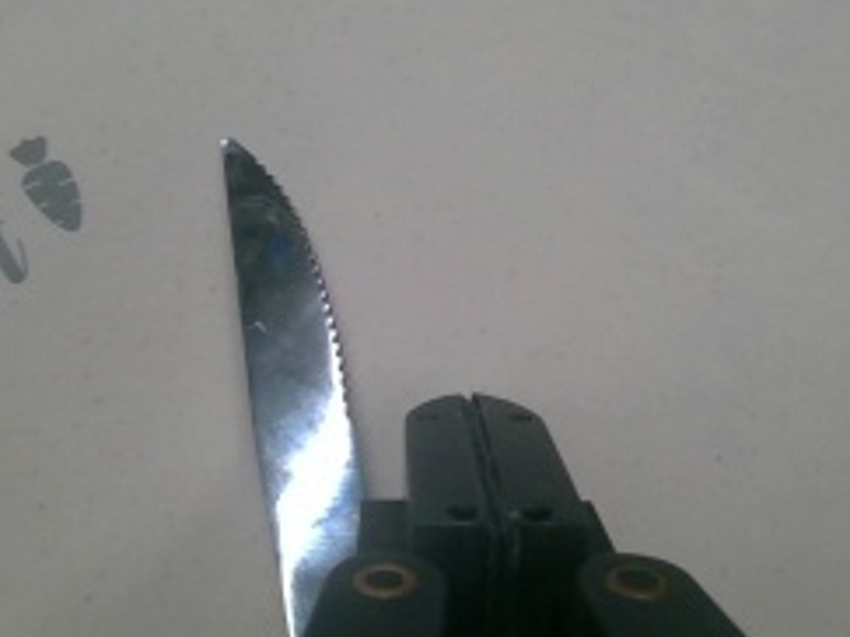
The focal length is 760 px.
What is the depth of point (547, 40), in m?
0.147
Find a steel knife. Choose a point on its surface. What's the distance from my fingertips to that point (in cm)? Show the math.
Where the fingertips would meet: pixel (454, 467), depth ≈ 11.4 cm
Steel knife: pixel (292, 372), depth ≈ 12.3 cm
Forward = object depth - fingertip depth = 12.3 - 11.4 = 0.9 cm
Right of the fingertips ≈ -2.5 cm
Down from the fingertips ≈ -1.5 cm
Distance = √(forward² + right² + down²) = √(0.9² + (-2.5)² + (-1.5)²) = 3.1 cm
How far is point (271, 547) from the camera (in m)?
0.115
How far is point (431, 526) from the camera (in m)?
0.075
